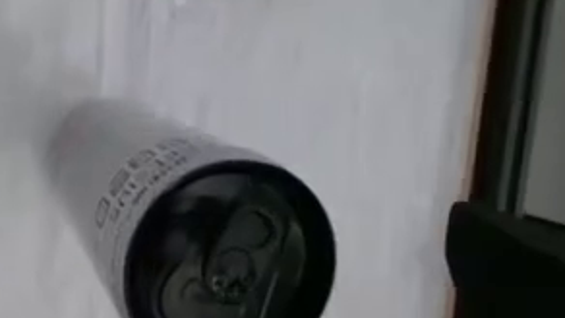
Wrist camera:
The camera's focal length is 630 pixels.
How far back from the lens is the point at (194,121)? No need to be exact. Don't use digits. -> Twelve inches.
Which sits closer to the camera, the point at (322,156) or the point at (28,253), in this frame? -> The point at (28,253).
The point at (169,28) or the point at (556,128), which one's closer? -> The point at (169,28).
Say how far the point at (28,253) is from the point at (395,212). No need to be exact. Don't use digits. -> Eight inches.
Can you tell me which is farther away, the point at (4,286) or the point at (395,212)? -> The point at (395,212).
